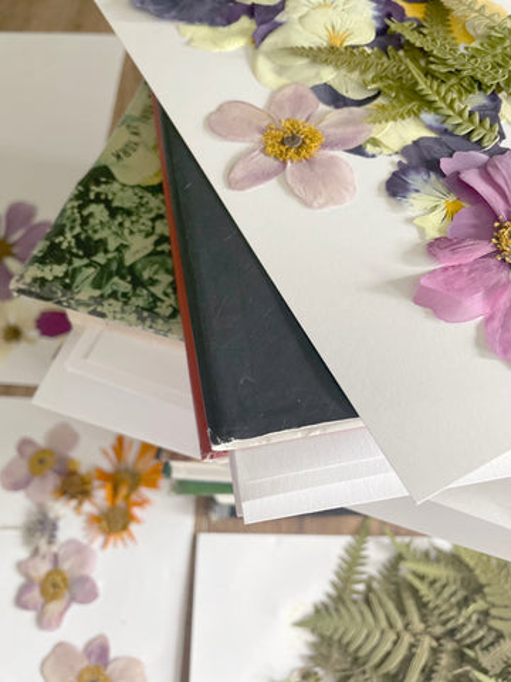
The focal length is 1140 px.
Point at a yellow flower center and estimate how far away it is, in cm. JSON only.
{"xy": [291, 139], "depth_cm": 44.4}
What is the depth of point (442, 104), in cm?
44.1
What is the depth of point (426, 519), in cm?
47.0
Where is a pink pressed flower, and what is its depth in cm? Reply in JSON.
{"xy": [294, 144], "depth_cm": 44.2}
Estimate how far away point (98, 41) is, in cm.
86.5
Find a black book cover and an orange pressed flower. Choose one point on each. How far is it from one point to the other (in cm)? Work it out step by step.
Black book cover: pixel (242, 321), depth ≈ 41.6 cm
Orange pressed flower: pixel (129, 471), depth ≈ 64.8 cm
Gap across the image ≈ 10.5 cm
Depth gap = 64.8 − 41.6 = 23.2 cm
Total distance = √(gap across the image² + depth gap²) = √(10.5² + 23.2²) = 25.5 cm
